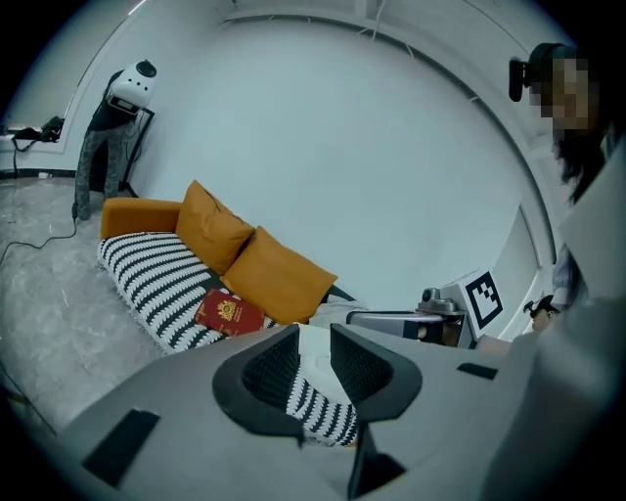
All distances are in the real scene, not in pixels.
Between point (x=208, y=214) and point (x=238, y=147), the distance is 56.9 centimeters.
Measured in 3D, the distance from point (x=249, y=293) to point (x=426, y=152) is 134.3 centimeters.
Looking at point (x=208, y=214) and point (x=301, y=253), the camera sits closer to point (x=208, y=214).
